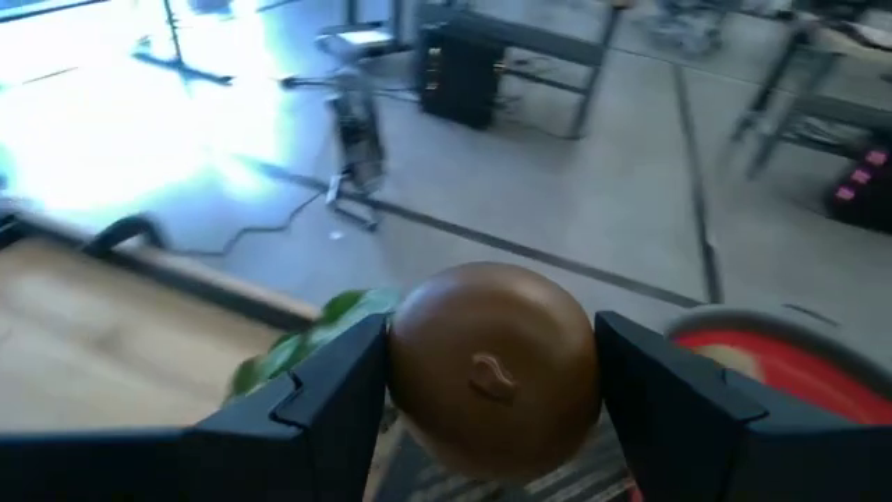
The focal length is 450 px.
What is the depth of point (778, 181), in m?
3.040
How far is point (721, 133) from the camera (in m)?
3.525
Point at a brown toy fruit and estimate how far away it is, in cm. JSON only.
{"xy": [494, 361], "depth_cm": 8.2}
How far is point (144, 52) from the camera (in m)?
2.902
